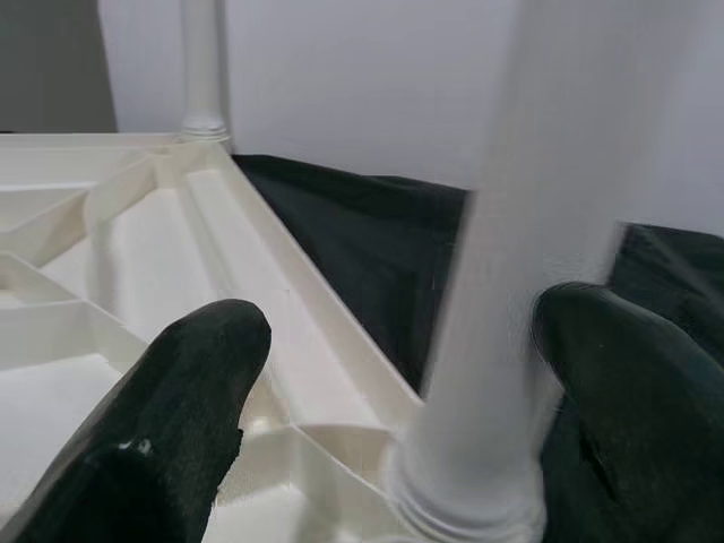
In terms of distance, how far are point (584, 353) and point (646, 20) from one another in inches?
2.42

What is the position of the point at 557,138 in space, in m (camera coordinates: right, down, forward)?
(0.039, -0.026, 0.092)

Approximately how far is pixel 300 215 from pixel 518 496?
0.383 meters

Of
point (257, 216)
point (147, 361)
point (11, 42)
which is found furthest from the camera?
point (11, 42)

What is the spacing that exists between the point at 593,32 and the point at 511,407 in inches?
3.10

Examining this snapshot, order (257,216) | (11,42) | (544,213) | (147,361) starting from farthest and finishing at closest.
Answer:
1. (11,42)
2. (257,216)
3. (544,213)
4. (147,361)

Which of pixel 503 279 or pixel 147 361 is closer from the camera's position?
pixel 147 361

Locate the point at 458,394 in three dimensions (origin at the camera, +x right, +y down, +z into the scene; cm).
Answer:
(2.3, 3.1, 10.9)

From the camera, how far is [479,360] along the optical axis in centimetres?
10.5

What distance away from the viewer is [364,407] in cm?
20.5

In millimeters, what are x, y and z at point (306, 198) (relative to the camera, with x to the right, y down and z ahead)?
(-62, -75, 502)

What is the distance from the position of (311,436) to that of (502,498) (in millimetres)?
75

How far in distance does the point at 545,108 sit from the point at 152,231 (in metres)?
0.339

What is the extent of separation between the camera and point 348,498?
145 millimetres

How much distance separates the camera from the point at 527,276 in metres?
0.097

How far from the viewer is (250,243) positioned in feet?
1.164

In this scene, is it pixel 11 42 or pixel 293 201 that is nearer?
pixel 293 201

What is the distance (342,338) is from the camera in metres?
0.256

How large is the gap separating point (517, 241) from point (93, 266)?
0.287 m

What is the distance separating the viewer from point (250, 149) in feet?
1.897

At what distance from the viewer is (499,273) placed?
100mm

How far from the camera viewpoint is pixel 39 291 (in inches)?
9.52

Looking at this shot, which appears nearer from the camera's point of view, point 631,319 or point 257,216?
point 631,319
